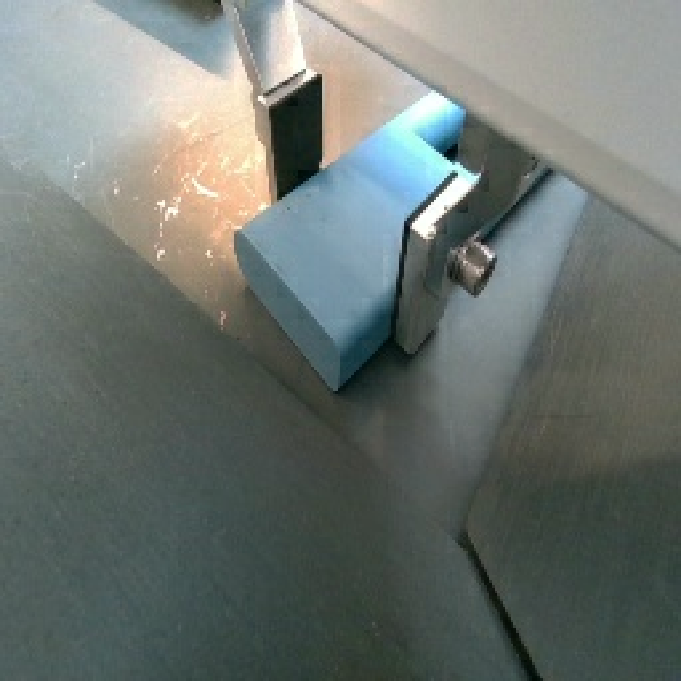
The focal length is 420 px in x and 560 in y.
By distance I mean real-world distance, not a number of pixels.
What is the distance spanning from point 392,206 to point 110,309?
0.302 ft

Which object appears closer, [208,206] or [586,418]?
[586,418]

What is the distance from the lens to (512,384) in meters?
0.135

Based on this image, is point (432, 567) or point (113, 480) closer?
point (113, 480)

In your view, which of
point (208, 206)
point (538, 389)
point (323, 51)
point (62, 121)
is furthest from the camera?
point (323, 51)

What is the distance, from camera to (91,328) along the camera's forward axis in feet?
0.310

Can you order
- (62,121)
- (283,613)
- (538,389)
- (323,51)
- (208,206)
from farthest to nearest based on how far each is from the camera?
1. (323,51)
2. (62,121)
3. (208,206)
4. (538,389)
5. (283,613)

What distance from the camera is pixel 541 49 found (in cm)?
6.3

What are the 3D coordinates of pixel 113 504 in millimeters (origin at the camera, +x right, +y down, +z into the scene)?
(-33, 18, 61)

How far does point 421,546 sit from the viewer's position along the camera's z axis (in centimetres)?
9.6

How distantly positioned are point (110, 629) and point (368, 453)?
0.083 metres

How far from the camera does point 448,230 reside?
109mm

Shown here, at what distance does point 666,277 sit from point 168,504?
0.432 ft

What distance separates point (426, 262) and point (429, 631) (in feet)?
0.217

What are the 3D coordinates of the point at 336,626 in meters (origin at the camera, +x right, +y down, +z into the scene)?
(0.001, 0.034, 0.066)

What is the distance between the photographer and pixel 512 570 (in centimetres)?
9.0

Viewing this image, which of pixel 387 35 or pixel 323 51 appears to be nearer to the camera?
pixel 387 35

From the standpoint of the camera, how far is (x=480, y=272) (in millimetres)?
112

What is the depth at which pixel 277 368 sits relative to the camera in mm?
136

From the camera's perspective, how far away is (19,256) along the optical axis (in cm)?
10.2

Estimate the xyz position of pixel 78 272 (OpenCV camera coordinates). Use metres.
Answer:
(-0.069, -0.014, 0.112)

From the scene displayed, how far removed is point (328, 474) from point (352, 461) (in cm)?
1.3

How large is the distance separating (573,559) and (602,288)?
0.074 meters
